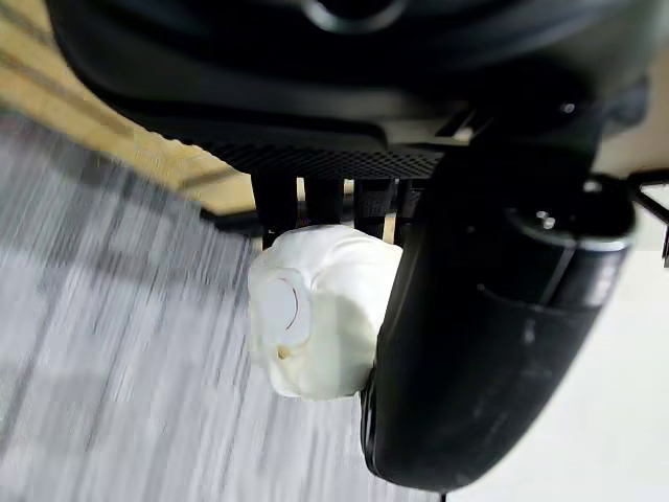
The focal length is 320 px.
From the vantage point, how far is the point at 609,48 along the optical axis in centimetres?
3.9

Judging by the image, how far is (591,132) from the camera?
47mm

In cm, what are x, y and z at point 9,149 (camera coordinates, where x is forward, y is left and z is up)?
(49.2, 53.6, 18.0)

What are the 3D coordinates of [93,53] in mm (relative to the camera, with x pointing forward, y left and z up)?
(44, 36, 29)

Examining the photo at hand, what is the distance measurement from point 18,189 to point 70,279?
0.16 m

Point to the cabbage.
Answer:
(315, 309)

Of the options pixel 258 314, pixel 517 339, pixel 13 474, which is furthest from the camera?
pixel 13 474

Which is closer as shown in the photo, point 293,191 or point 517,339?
point 517,339

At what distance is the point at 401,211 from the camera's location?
0.474ft

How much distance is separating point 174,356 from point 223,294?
17.7cm

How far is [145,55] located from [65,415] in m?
0.73

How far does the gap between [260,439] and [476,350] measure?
1.00 m

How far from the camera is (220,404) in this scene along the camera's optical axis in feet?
2.59

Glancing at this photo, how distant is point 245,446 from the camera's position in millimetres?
845

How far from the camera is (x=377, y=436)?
75mm

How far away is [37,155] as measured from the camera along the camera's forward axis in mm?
521

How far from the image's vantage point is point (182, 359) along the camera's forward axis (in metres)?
0.71

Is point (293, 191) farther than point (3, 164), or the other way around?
point (3, 164)
